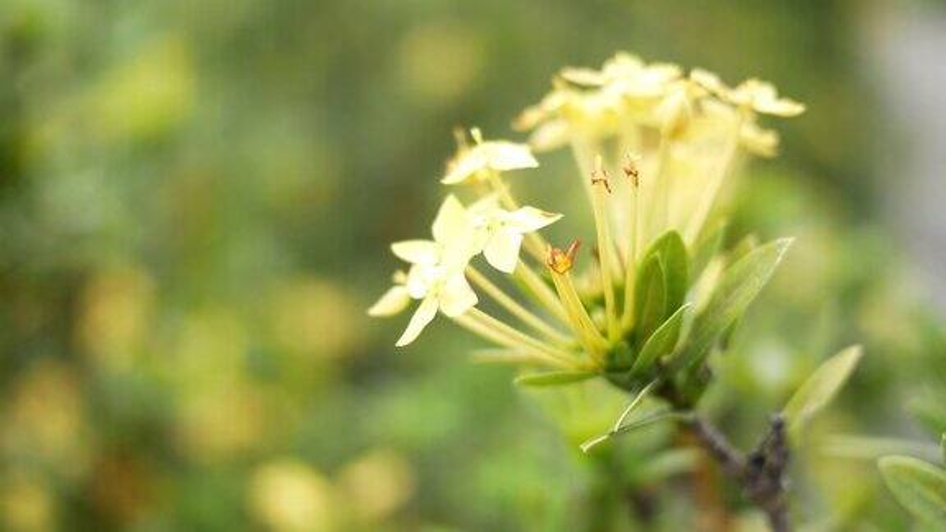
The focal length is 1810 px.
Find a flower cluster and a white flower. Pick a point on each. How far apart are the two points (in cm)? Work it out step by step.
Flower cluster: pixel (633, 212), depth: about 30.6 cm
White flower: pixel (436, 271), depth: about 30.2 cm
Difference in the image plane: about 3.5 cm
Depth difference = 30.6 - 30.2 = 0.4 cm
Straight-line distance = sqrt(difference in the image plane^2 + depth difference^2) = sqrt(3.5^2 + 0.4^2) = 3.5 cm
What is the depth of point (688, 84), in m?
0.320
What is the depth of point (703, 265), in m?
0.334
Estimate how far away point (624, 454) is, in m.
0.368
